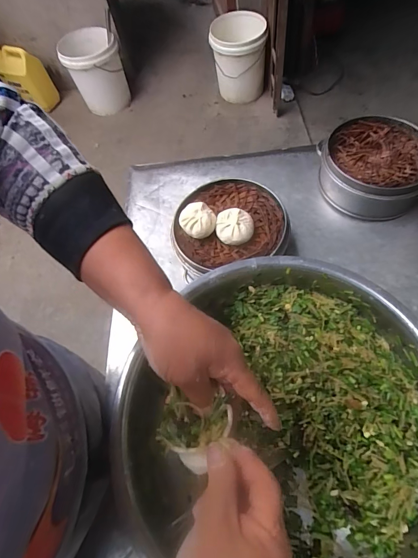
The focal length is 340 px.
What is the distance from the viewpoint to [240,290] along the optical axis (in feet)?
1.67

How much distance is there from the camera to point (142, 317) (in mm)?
268

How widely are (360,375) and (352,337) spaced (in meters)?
0.05

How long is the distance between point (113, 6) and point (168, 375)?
192.4cm

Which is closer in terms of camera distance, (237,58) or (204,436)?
(204,436)

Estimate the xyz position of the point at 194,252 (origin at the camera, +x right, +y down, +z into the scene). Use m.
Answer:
(-0.021, -0.045, 0.550)

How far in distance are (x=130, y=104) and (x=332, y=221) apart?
5.577ft

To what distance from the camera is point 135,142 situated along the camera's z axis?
186.1 cm

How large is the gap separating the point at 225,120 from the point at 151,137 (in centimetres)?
41.9

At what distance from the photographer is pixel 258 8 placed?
1.65 m

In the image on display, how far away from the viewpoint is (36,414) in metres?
0.29

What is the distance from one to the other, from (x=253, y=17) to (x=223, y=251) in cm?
163.9

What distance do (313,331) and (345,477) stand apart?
6.75 inches

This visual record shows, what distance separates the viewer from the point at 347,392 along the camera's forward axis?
415 millimetres

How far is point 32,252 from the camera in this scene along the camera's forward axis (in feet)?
5.29

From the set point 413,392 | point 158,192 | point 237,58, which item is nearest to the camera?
point 413,392

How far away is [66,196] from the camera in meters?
0.28

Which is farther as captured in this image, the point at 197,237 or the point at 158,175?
the point at 158,175

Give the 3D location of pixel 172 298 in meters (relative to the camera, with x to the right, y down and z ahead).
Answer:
(-0.028, 0.014, 0.274)

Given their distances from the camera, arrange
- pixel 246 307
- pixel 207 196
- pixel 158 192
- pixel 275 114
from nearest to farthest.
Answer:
pixel 246 307, pixel 207 196, pixel 158 192, pixel 275 114

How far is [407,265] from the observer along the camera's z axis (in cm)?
55.0

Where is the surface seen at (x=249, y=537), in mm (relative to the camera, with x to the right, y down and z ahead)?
(28, 166, 233)
